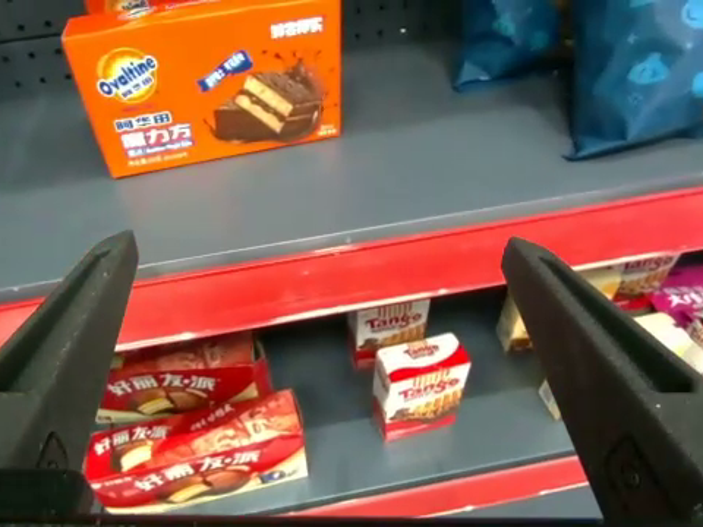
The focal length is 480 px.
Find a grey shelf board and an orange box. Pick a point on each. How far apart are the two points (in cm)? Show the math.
Grey shelf board: pixel (443, 161), depth ≈ 33.3 cm
Orange box: pixel (208, 75), depth ≈ 32.3 cm
Offset across the image ≈ 17.0 cm
Depth offset = 33.3 − 32.3 = 1.0 cm
Total distance = √(offset across the image² + depth offset²) = √(17.0² + 1.0²) = 17.0 cm
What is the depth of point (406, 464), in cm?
59.8
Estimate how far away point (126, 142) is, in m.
0.34
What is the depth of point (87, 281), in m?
0.10
